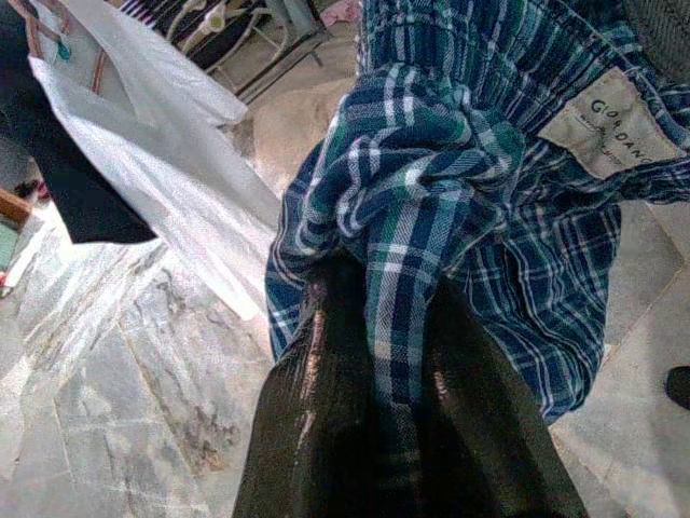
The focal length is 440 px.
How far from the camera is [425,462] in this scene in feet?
0.202

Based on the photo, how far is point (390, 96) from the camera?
8.1 cm

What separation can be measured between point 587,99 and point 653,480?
2.446 feet

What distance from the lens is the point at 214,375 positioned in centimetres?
112.1

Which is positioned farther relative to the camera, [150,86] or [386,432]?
[150,86]

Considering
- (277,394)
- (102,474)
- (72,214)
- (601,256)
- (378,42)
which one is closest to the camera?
(277,394)

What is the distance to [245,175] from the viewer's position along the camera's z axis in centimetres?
70.9

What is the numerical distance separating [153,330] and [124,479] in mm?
409

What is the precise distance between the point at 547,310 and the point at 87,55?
1.890 feet

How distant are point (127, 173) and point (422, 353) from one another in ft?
1.493

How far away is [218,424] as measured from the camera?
3.399ft

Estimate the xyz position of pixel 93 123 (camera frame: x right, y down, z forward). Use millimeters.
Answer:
(-246, -129, 416)

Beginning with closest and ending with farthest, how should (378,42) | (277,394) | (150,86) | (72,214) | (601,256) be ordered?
(277,394) < (378,42) < (601,256) < (72,214) < (150,86)

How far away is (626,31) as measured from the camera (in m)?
0.118

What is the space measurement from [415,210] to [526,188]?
101 millimetres

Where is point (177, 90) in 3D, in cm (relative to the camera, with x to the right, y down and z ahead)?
(-27.4, -26.8, 69.3)

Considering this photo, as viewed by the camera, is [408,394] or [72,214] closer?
[408,394]

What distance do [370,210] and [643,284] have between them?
2.880 ft

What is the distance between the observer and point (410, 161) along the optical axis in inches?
2.79

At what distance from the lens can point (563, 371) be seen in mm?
138

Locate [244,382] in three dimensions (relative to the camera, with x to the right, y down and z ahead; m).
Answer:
(-0.256, 0.305, 1.063)

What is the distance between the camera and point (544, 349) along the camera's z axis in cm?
14.0
